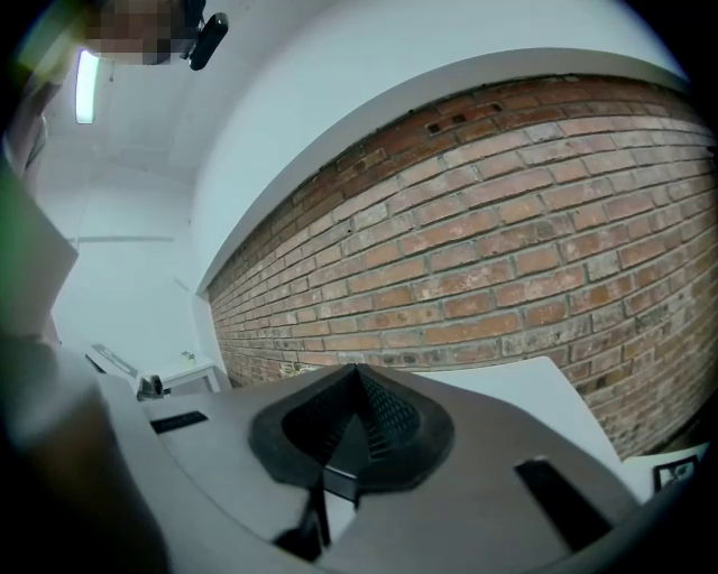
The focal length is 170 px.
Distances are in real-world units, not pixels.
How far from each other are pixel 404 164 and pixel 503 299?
41.4 centimetres

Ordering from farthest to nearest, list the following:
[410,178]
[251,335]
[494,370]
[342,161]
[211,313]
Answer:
[211,313] → [251,335] → [342,161] → [410,178] → [494,370]

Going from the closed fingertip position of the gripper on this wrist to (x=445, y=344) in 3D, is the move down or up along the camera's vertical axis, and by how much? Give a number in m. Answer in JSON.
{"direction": "down", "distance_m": 0.095}

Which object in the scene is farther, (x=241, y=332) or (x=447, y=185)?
(x=241, y=332)

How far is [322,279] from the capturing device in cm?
56.6

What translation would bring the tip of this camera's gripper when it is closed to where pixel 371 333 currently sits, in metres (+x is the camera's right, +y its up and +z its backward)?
(0.041, -0.091, -0.373)

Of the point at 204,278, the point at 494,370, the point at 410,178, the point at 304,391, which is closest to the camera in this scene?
the point at 304,391

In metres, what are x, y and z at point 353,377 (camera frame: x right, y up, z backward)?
(-0.004, -0.059, -0.100)

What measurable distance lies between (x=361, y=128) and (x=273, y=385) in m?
0.561

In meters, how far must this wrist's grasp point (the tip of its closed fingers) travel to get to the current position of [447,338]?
0.351

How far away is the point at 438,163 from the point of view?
34.8 cm

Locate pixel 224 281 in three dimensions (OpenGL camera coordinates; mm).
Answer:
(-1074, 16, -1140)

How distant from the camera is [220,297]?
49.26 inches

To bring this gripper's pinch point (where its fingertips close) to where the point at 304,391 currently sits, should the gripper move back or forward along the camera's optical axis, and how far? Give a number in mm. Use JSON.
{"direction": "back", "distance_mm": 35}

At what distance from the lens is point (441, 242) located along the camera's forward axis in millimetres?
366

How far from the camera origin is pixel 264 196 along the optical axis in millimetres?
537

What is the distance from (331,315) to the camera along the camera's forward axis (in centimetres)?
55.6

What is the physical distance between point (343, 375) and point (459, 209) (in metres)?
0.409

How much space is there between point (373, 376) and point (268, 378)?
1.081 meters

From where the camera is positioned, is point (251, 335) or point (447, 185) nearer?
point (447, 185)

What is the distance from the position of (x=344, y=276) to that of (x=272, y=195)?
41.7 centimetres

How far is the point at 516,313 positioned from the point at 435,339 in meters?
0.196

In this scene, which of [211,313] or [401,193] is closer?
[401,193]

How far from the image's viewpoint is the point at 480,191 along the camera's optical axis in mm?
307

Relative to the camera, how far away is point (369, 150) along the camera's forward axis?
0.438 m

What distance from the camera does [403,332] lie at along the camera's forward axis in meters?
0.430

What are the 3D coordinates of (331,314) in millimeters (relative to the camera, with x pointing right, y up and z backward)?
(-95, -102, -556)
